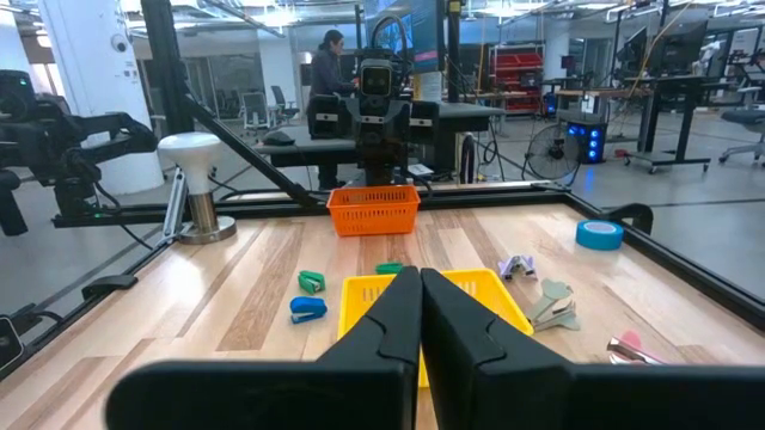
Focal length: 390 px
<question>How far ahead of the fingertips, along the approach axis, is the yellow basket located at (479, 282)?
1. 2.2 in
2. 4.7 in
3. 20.6 in
4. 9.8 in</question>
<answer>4. 9.8 in</answer>
<question>How far is the blue stapler from the fingertips, broken down into sideways, up-down and forward-back?
1. left: 3.7 in; up: 7.2 in; forward: 10.3 in
2. right: 3.7 in; up: 7.2 in; forward: 10.3 in
3. right: 3.7 in; down: 7.2 in; forward: 10.3 in
4. left: 3.7 in; down: 7.2 in; forward: 10.3 in</question>
<answer>4. left: 3.7 in; down: 7.2 in; forward: 10.3 in</answer>
<question>What lateral correction lines the TCP up with the yellow basket?
1. right: 3.5 in
2. left: 3.5 in</question>
<answer>1. right: 3.5 in</answer>
